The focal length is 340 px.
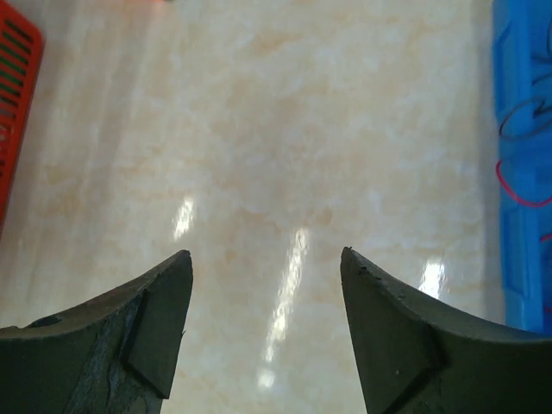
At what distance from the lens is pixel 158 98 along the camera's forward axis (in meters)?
0.408

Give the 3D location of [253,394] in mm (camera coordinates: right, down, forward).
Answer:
(-24, 197, 358)

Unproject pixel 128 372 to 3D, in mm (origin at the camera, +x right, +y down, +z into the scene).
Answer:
(-35, 39, 81)

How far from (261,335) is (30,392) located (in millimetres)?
326

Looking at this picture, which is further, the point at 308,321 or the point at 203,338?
the point at 203,338

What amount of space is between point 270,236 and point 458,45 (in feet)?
0.897

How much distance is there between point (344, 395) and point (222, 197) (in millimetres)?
241

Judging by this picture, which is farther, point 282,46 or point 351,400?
point 282,46

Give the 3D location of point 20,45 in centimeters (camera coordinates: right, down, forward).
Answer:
(-31.7, -20.4, 41.5)

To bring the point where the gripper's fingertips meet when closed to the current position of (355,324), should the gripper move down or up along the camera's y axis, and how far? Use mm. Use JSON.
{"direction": "down", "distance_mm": 22}

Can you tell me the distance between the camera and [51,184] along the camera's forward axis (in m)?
0.433

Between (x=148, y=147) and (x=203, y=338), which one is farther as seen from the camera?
(x=148, y=147)

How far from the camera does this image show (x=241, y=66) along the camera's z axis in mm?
387

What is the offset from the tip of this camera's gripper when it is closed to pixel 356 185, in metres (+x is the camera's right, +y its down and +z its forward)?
(0.087, -0.046, 0.200)

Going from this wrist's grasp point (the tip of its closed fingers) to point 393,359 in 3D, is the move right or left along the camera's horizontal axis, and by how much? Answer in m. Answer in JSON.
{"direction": "right", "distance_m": 0.034}

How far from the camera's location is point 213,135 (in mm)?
388

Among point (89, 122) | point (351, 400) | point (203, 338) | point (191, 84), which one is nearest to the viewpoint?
point (351, 400)

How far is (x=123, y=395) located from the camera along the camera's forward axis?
0.078 m

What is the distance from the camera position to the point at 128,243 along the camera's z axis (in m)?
0.402

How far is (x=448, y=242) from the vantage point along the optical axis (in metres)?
0.326

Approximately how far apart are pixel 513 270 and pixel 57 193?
1.661 feet

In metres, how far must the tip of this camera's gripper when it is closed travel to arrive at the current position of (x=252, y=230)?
0.222

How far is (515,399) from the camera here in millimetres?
49

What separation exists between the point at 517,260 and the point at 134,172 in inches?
15.74

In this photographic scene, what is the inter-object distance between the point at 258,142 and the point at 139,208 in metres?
0.163

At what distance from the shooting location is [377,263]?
13.36 inches

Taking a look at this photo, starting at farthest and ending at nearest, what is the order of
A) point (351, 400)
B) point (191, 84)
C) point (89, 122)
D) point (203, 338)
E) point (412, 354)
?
point (89, 122), point (191, 84), point (203, 338), point (351, 400), point (412, 354)
